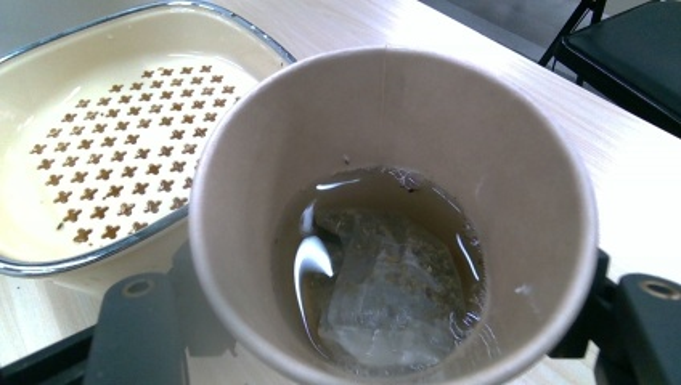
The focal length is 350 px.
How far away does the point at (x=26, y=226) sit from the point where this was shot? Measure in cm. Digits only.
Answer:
14.0
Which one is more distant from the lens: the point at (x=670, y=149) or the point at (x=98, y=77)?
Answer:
point at (x=670, y=149)
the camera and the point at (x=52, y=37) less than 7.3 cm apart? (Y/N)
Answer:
N
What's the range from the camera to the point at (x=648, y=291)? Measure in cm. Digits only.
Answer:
6.2
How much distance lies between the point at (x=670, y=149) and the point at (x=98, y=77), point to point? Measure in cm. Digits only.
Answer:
43.9
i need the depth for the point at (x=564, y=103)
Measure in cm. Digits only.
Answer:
33.5
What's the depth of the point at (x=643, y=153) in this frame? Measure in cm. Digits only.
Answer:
30.0
